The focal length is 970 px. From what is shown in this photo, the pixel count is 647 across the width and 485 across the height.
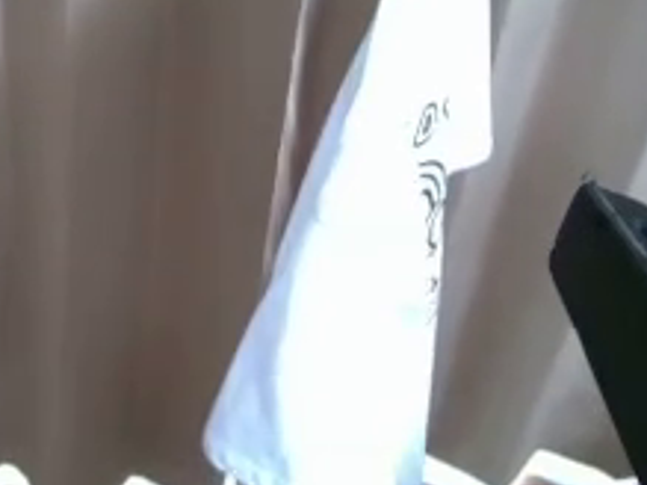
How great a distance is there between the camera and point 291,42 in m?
1.01

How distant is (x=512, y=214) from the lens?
1.29 meters

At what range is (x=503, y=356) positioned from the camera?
1.42 m

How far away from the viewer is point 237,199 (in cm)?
112.5

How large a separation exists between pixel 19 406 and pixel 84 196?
37.7 cm

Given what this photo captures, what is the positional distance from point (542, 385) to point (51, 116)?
80.6cm

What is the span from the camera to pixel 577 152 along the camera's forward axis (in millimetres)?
1206

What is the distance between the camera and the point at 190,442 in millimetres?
1375

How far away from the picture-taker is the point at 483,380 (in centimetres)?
146.5

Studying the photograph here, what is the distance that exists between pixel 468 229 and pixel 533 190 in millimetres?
90

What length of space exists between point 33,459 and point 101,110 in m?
0.59

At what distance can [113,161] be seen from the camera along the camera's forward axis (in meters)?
1.05

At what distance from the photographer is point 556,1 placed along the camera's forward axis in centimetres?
107.2

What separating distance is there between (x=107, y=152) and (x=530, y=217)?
54.7 cm

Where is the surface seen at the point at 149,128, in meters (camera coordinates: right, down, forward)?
(-0.192, -0.125, 1.042)

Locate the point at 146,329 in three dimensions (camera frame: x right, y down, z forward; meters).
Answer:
(-0.233, 0.114, 1.237)

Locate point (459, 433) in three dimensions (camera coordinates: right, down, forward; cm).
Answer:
(20.1, 29.6, 154.6)
